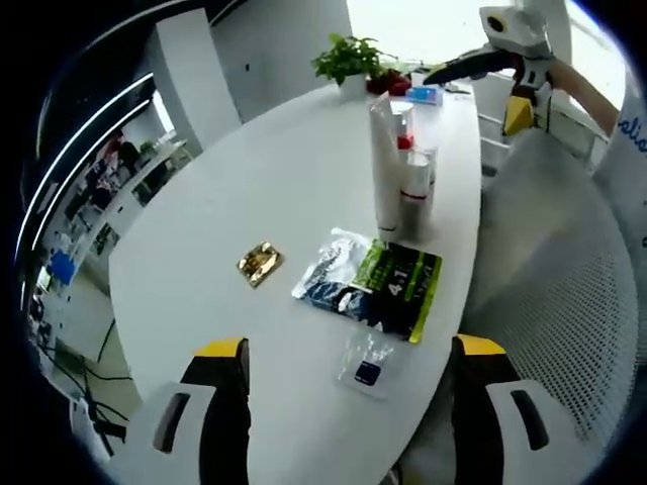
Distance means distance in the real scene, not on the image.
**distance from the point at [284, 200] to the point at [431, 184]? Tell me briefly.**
Best guess: 269 mm.

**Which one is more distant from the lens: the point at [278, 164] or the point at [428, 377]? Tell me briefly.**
The point at [278, 164], by depth.

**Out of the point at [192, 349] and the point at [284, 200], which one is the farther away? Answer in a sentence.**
The point at [284, 200], it's more distant.

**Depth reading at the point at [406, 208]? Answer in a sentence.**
The point at [406, 208] sits about 232 mm away.

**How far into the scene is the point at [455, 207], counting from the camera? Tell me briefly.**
Looks like 304 mm.

